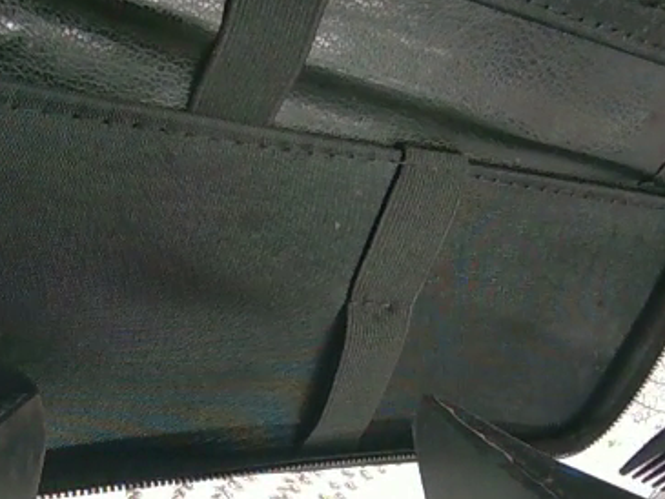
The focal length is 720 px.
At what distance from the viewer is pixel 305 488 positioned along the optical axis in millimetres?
207

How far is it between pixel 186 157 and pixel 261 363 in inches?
2.18

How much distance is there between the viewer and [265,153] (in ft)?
0.468

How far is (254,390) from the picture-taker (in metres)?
0.169

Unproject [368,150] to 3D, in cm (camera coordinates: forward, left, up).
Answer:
(15.5, -0.7, 2.0)

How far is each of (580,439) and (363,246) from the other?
0.420 ft

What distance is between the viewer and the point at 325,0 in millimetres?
131

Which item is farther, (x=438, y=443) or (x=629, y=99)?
(x=629, y=99)

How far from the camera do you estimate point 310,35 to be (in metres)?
0.134

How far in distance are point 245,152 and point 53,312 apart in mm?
49

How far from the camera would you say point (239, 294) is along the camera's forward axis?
155 mm

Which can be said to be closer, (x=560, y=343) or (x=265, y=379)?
(x=265, y=379)

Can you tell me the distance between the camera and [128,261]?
138mm

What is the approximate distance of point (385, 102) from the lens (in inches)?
5.94

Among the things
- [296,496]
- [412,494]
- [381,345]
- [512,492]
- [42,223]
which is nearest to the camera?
[512,492]

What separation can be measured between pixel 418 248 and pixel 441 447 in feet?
0.177

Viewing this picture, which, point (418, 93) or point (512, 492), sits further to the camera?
point (418, 93)

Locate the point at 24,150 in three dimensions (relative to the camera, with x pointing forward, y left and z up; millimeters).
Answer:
(118, 52, 17)

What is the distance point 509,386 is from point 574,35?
0.105 metres

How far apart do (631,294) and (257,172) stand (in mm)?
137

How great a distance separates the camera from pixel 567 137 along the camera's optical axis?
0.181 meters

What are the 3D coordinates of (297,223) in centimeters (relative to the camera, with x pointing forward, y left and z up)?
(15.4, 0.8, 0.5)

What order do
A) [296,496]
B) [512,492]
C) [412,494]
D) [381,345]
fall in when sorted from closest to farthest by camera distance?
[512,492] → [381,345] → [296,496] → [412,494]
